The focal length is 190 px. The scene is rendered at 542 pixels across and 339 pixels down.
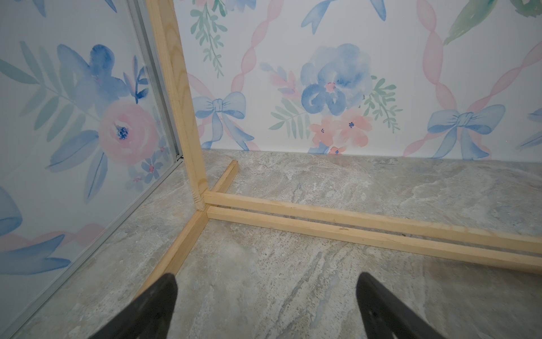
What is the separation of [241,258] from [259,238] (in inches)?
1.40

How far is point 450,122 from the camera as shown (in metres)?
0.433

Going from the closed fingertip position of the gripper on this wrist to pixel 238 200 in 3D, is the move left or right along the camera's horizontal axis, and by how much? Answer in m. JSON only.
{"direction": "left", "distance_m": 0.039}

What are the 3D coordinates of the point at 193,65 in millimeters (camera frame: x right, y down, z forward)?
(-167, -230, 433)

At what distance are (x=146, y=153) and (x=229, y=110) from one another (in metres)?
0.215

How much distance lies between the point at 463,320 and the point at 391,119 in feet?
1.236

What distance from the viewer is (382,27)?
366 millimetres

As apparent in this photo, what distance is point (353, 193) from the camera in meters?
0.340

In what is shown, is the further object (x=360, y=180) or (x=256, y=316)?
(x=360, y=180)

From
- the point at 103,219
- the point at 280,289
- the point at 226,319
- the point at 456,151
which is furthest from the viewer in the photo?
the point at 456,151

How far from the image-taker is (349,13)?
361 millimetres

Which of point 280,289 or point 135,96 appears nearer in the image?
point 280,289

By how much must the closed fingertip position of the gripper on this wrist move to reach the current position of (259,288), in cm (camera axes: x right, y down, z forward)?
(-0.8, 6.9, 11.4)

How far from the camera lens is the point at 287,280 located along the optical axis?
0.708 ft

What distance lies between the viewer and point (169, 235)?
27.3 cm

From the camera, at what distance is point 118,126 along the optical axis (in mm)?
364

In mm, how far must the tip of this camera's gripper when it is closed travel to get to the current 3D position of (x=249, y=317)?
125

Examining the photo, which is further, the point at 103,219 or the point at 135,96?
the point at 135,96

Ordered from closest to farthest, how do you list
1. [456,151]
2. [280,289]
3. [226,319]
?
[226,319], [280,289], [456,151]

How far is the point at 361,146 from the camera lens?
482 mm

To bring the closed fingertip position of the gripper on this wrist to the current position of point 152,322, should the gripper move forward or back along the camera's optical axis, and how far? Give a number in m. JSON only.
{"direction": "back", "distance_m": 0.019}

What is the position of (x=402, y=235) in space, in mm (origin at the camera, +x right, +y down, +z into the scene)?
(159, 69, 221)

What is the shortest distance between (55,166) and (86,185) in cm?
5.0

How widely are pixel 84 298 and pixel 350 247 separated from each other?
0.314 meters

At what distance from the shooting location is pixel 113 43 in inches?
13.74

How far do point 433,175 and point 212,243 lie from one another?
0.435 meters

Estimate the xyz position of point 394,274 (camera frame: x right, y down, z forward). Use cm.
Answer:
(14.7, 10.9, 21.7)
